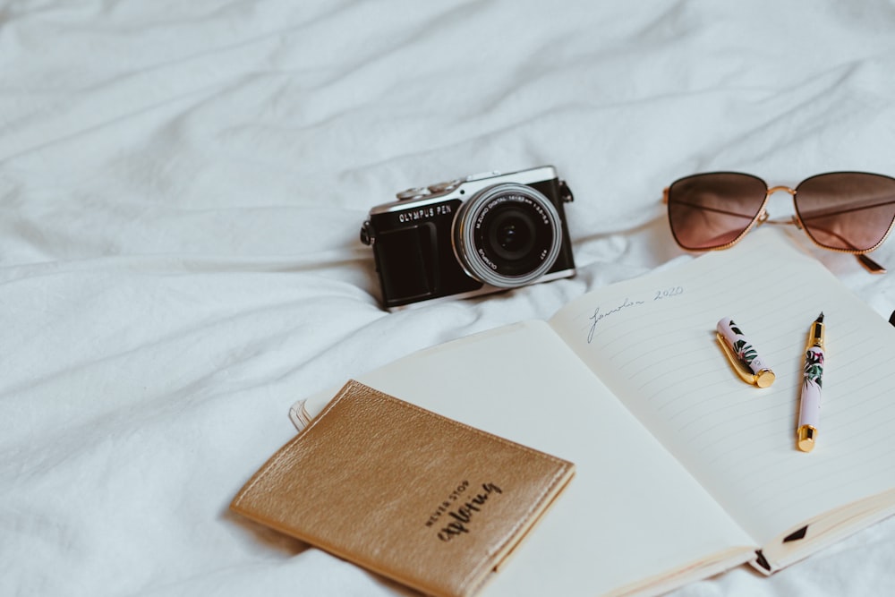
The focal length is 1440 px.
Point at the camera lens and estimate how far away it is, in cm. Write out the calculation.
Position in the image: (507, 235)
Opposite edges: (454, 248), (559, 223)
Apparent size = sqrt((559 - 454)**2 + (248 - 223)**2) = 108 px
Real size ~ 6.3 cm
Depth = focal length * real size / apparent size = 1440 * 6.3 / 108 = 84.0 cm
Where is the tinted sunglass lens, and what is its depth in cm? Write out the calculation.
Position in the image: (713, 208)
Opposite edges: (670, 225), (767, 187)
Apparent size = sqrt((767 - 670)**2 + (225 - 187)**2) = 104 px
Real size ~ 6.2 cm
Depth = focal length * real size / apparent size = 1440 * 6.2 / 104 = 85.8 cm
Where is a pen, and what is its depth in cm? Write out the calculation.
Position in the image: (811, 388)
Opposite edges: (805, 450), (822, 312)
Apparent size = sqrt((822 - 805)**2 + (450 - 312)**2) = 139 px
Real size ~ 6.9 cm
Depth = focal length * real size / apparent size = 1440 * 6.9 / 139 = 71.5 cm
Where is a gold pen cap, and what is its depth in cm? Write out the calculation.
Position in the image: (743, 370)
Opposite edges: (715, 335), (768, 386)
Apparent size = sqrt((768 - 715)**2 + (386 - 335)**2) = 74 px
Real size ~ 3.8 cm
Depth = focal length * real size / apparent size = 1440 * 3.8 / 74 = 73.9 cm
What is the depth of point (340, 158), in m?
0.937
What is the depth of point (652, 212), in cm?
90.3
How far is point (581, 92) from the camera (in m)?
0.955
